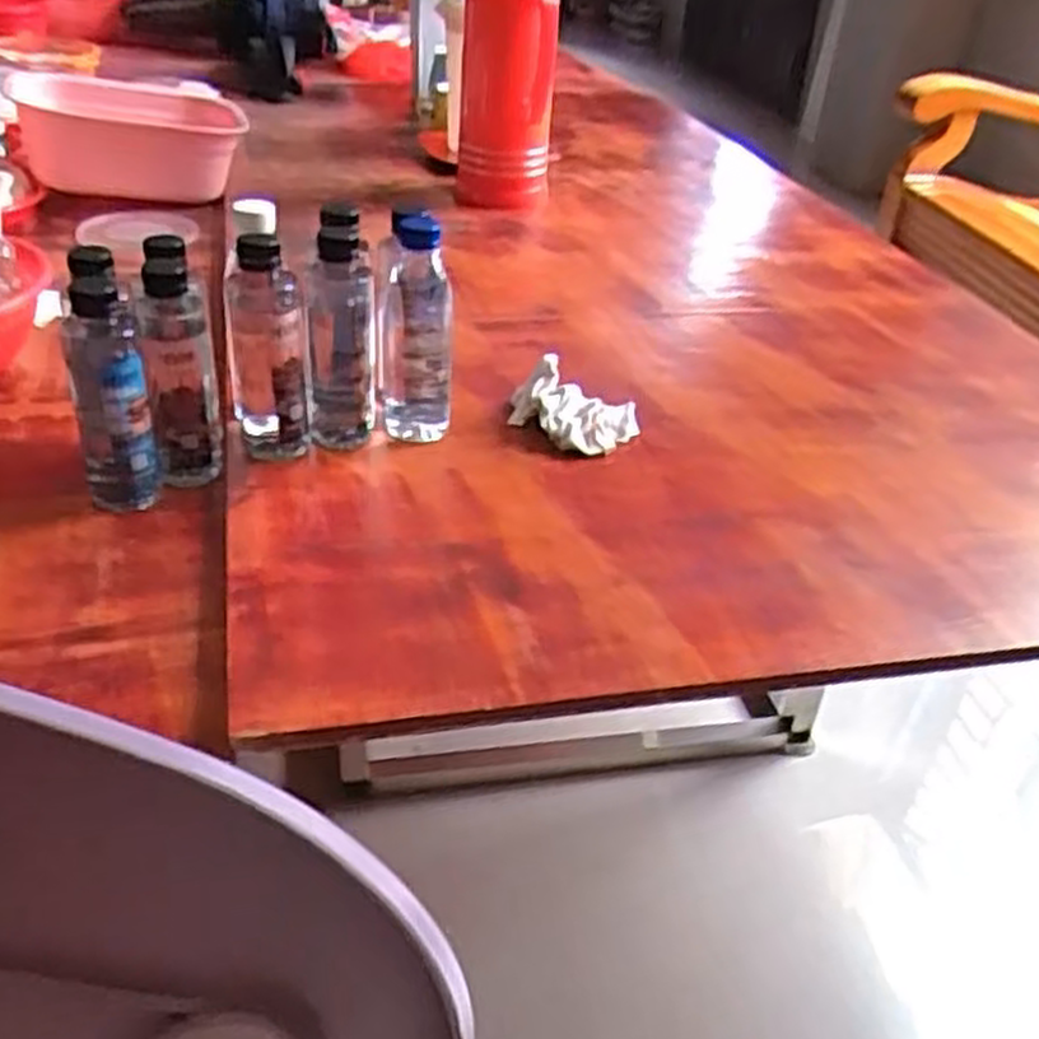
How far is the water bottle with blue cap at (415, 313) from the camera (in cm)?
84.7
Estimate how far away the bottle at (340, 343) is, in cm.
82.1
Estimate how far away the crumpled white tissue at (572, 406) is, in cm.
88.3
